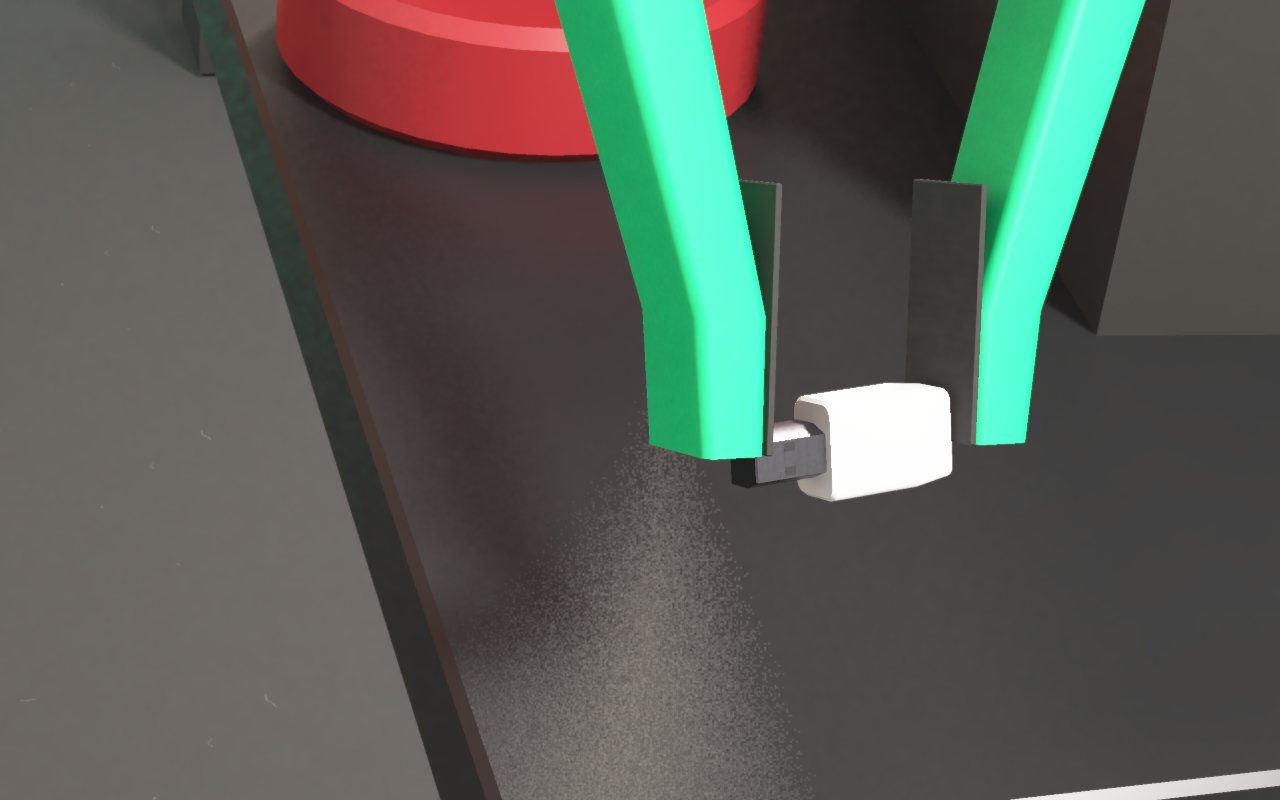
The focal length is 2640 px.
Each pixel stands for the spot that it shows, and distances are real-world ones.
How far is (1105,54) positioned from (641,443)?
0.17 m

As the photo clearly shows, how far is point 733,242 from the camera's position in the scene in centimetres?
36.2

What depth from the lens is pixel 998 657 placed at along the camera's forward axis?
1.588 ft

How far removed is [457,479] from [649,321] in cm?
14.9

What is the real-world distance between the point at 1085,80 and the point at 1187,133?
18.3 cm

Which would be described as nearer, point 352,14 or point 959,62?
point 352,14

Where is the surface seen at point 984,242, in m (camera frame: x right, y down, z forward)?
(0.050, -0.023, 0.383)

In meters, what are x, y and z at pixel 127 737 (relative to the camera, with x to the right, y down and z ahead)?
(-0.288, 0.189, 1.482)

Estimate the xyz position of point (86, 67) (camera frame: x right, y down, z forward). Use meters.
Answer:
(-0.458, -0.275, 2.184)

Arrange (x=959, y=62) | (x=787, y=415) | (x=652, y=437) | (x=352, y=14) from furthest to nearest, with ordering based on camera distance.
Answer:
(x=959, y=62), (x=352, y=14), (x=787, y=415), (x=652, y=437)

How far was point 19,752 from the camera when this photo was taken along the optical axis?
1.46 m

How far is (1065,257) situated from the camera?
606 mm

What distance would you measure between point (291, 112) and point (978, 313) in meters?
0.29

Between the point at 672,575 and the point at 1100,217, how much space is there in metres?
0.15

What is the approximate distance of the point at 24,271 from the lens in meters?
1.90

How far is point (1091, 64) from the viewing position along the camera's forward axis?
388mm

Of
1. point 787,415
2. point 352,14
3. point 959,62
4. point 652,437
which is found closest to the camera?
point 652,437

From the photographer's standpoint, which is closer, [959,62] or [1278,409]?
[1278,409]

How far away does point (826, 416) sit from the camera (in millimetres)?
379

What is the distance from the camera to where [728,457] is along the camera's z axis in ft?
1.20

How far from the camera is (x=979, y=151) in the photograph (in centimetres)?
39.5

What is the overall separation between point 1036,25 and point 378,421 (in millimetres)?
188

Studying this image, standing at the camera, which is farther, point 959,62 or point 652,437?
point 959,62
